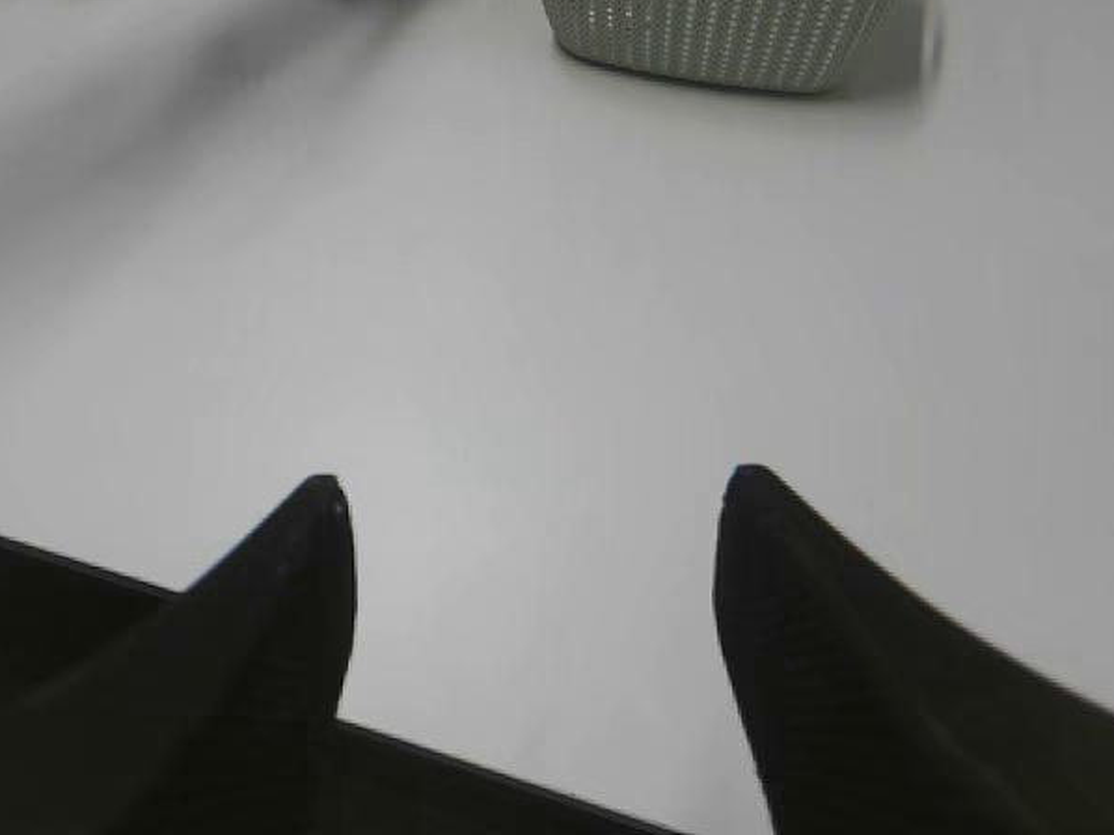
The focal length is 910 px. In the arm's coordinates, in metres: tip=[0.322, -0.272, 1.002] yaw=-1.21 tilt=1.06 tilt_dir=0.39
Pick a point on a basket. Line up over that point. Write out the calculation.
Basket: at (725, 6)
Spot straight below the gripper: (571, 832)
Error right in the picture ≈ 0.093 m
Error up in the picture ≈ 0.363 m
Picture right, in the arm's axes = (cos(yaw), sin(yaw)) = (cos(-1.21), sin(-1.21)) = (0.353, -0.936)
Picture up, in the arm's axes = (-sin(yaw), cos(yaw)) = (0.936, 0.353)
Move = error right × picture right + error up × picture up = 0.093 × (0.353, -0.936) + 0.363 × (0.936, 0.353) = (0.373, 0.041) m
Goal = tip + move = (0.322, -0.272) + (0.373, 0.041) = (0.695, -0.231) m
Distance to move = √(0.373² + 0.041²) = 0.375 m
Lined up before moving (within 0.02 m)? 0.375 ≥ 0.02, so no
